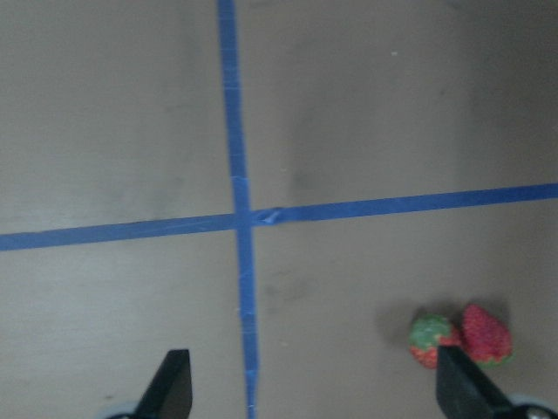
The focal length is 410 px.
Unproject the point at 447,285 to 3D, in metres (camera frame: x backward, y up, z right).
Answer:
(-0.269, -0.050, 0.111)

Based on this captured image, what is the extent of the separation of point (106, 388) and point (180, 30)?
0.222 meters

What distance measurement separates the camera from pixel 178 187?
0.237m

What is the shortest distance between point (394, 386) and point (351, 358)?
3.9cm

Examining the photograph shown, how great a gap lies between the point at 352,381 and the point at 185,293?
0.129 meters

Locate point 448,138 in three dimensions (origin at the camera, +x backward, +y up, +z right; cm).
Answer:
(-24.7, 4.4, 10.3)

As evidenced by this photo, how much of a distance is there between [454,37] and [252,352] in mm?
229

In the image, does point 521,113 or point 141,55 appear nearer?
point 141,55

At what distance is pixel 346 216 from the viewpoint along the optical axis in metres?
0.251

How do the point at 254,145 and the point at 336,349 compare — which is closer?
the point at 254,145

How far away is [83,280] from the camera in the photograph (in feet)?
0.798

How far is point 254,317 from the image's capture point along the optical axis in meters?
0.259

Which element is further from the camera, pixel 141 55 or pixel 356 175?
pixel 356 175

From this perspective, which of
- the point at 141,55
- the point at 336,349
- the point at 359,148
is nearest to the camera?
the point at 141,55

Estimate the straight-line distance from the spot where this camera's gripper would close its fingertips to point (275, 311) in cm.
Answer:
10.1

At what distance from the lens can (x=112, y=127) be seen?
0.227m

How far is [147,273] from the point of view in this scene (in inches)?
9.70

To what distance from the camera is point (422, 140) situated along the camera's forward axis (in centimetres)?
24.6

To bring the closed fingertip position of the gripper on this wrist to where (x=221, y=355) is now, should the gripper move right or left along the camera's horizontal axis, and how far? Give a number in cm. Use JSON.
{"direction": "left", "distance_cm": 5.1}

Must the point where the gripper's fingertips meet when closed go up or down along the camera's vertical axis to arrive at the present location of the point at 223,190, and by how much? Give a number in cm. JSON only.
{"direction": "up", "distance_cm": 7.0}

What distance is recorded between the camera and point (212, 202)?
24.1 cm

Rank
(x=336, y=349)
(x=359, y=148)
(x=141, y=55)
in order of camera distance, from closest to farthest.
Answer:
1. (x=141, y=55)
2. (x=359, y=148)
3. (x=336, y=349)

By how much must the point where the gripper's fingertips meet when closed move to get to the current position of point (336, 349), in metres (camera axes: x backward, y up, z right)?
(-0.110, -0.035, 0.026)

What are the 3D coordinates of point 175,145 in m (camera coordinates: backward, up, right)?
(-0.232, 0.038, -0.060)

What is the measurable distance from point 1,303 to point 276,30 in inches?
8.95

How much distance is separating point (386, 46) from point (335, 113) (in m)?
0.048

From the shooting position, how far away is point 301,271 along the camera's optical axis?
0.840 ft
